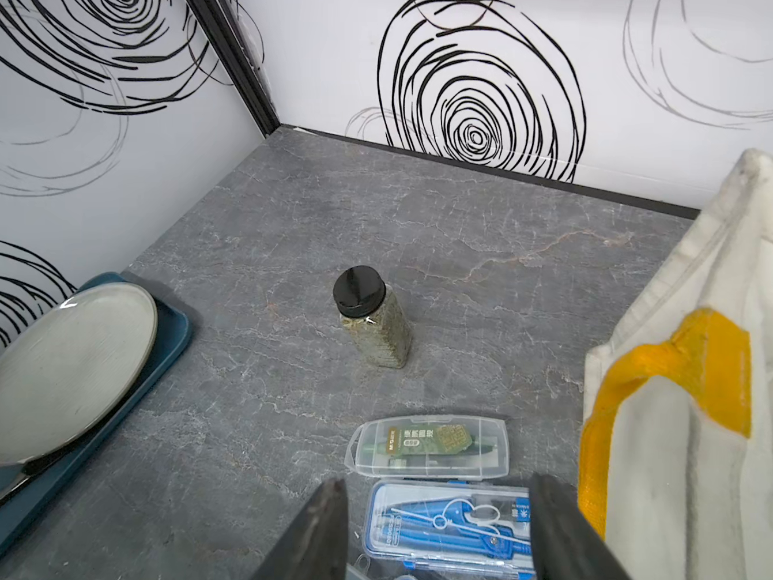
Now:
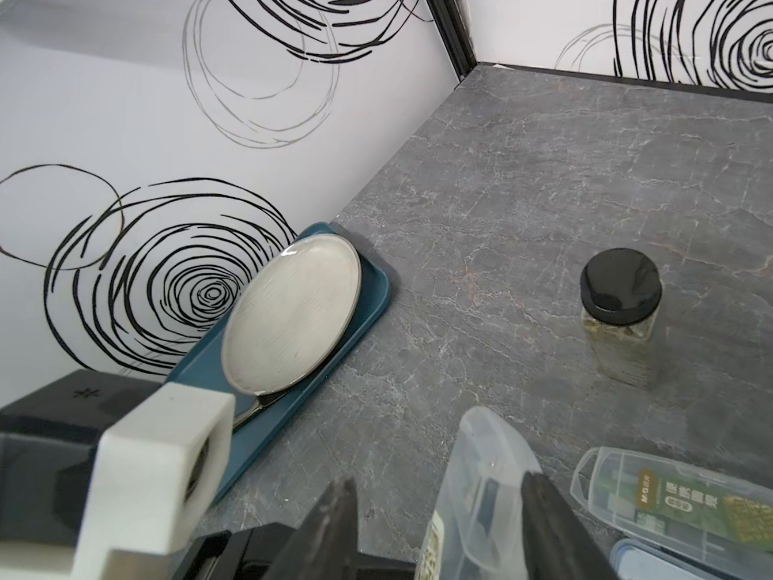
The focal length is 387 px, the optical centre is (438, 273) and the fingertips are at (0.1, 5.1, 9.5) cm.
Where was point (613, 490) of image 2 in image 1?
[373, 450]
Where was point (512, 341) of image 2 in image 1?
[305, 354]
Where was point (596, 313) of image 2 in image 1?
[346, 312]
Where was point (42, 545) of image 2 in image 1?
out of view
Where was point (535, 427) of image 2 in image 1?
[323, 417]
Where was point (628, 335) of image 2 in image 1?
[369, 325]
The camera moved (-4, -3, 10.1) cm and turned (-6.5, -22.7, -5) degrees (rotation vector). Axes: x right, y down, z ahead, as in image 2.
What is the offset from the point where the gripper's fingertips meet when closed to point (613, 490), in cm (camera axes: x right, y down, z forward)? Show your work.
Match in image 1: (373, 450)
Lens distortion: small
Without the rotation = (373, 450) rotated by (6.5, 22.7, 5) degrees = (515, 400)
Disparity in x = 515 - 613 = -98 px
Pixels from centre = 515 - 438 = 77 px
Depth = (focal length * move right - pixels from centre * move ahead) / disparity = (387 * (-4) - 77 * 10.1) / (-98) = (-1548 - 777.7) / (-98) = -2325.7 / (-98) = 23.7 cm
Right of the camera: about 10.8 cm
Down from the camera: about 12.3 cm
From the fingertips = (right, down, depth) - fingertips = (10.8, 12.3, 23.7) - (0.1, 5.1, 9.5) = (10.7, 7.2, 14.2) cm
Between the fingers? no
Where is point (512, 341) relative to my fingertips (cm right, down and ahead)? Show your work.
Match in image 1: (305, 354)
Lens distortion: small
Without the rotation = (305, 354) rotated by (6.5, 22.7, 5) degrees = (460, 301)
Disparity in x = 460 - 512 = -52 px
Pixels from centre = 460 - 438 = 22 px
Depth = (focal length * move right - pixels from centre * move ahead) / disparity = (387 * (-4) - 22 * 10.1) / (-52) = (-1548 - 222.2) / (-52) = -1770.2 / (-52) = 34.0 cm
Right of the camera: about 6.5 cm
Down from the camera: about 5.5 cm
From the fingertips = (right, down, depth) - fingertips = (6.5, 5.5, 34.0) - (0.1, 5.1, 9.5) = (6.4, 0.4, 24.5) cm
Between the fingers? no
